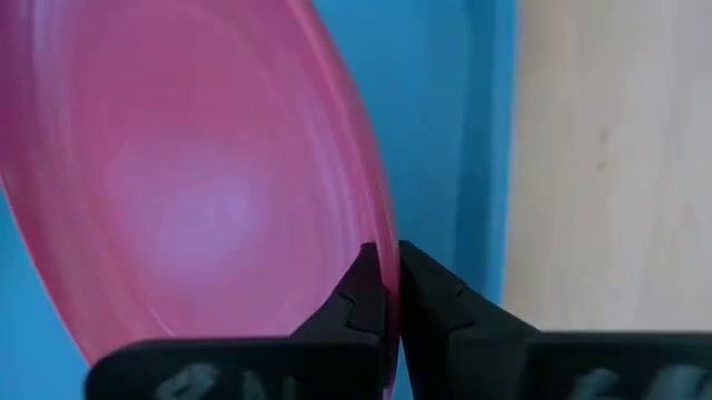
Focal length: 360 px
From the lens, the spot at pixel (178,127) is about 14 centimetres away.
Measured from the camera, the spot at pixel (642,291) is 18 centimetres away.
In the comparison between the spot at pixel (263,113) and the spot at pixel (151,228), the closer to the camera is the spot at pixel (263,113).
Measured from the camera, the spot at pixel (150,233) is 15 centimetres away.
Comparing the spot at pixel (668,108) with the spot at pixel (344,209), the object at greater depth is the spot at pixel (668,108).
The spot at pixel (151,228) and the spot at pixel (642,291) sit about 23 centimetres from each other.
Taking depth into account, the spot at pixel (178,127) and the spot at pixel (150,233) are 5 centimetres apart.
